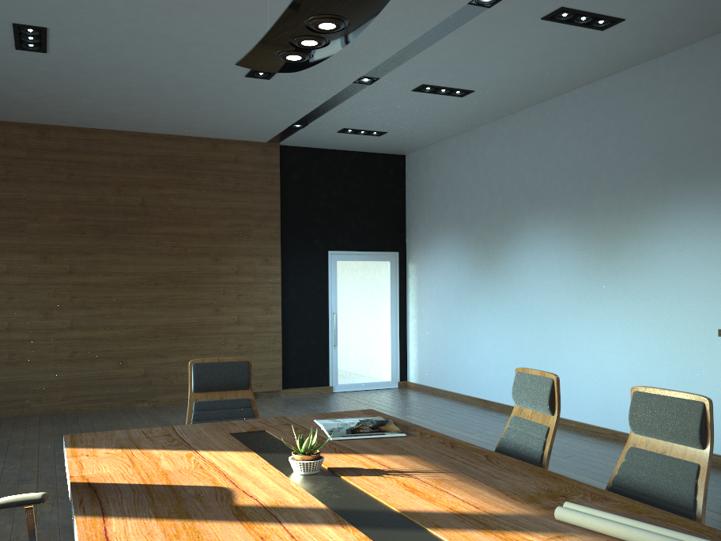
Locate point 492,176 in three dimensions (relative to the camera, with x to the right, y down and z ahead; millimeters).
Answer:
(1706, -1204, 9108)

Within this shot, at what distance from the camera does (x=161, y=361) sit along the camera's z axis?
952cm

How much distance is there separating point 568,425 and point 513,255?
2182mm

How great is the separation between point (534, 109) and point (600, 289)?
2.38 meters

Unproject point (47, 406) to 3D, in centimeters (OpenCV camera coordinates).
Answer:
(-402, 174, 890)

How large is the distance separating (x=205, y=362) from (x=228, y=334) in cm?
563

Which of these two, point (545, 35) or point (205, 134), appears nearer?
point (545, 35)

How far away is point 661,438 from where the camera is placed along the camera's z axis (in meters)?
2.83

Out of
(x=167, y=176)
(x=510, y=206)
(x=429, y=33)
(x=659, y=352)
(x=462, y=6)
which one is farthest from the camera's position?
(x=167, y=176)

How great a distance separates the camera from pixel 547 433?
3395 millimetres

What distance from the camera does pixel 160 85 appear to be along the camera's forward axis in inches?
292

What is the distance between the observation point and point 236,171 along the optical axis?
10039mm

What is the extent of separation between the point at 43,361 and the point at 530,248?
6.29 meters

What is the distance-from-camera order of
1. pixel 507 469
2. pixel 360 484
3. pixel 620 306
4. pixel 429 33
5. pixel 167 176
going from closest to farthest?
pixel 360 484
pixel 507 469
pixel 429 33
pixel 620 306
pixel 167 176

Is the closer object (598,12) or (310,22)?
(310,22)

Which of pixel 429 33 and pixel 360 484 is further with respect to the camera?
pixel 429 33

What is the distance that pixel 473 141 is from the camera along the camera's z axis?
952cm

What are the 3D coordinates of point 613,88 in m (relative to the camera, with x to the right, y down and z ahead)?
(2.57, -1.84, 7.22)

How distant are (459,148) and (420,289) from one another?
7.42 feet

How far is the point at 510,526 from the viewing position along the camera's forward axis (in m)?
2.15

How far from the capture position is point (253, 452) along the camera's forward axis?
3175 millimetres

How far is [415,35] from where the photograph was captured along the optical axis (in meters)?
6.09

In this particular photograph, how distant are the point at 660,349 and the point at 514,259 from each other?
2.44m
